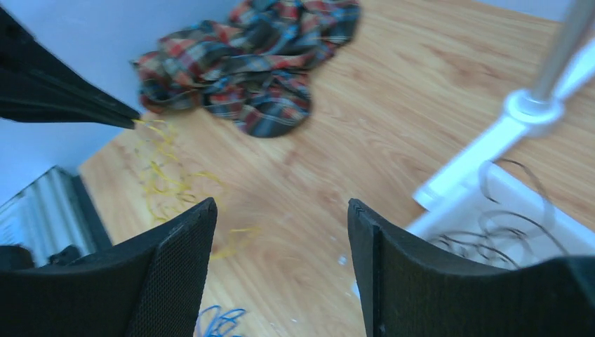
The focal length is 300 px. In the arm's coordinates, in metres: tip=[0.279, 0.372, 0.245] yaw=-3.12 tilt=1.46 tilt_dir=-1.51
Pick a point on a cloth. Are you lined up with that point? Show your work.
Cloth: pixel (230, 67)
Going straight down, the gripper lands at: (342, 295)
Offset right in the picture ~ -0.142 m
Offset up in the picture ~ 0.333 m
Picture right, in the arm's axes = (cos(yaw), sin(yaw)) = (cos(-3.12), sin(-3.12)) = (-1.000, -0.022)
Picture up, in the arm's axes = (-sin(yaw), cos(yaw)) = (0.022, -1.000)
Move = offset right * picture right + offset up * picture up = -0.142 * (-1.000, -0.022) + 0.333 * (0.022, -1.000) = (0.149, -0.330) m
Goal = tip + move = (0.279, 0.372) + (0.149, -0.330) = (0.428, 0.042) m
Distance to move = sqrt(0.149**2 + (-0.330)**2) = 0.362 m
Lined up (within 0.02 m)? 0.362 >= 0.02, so no
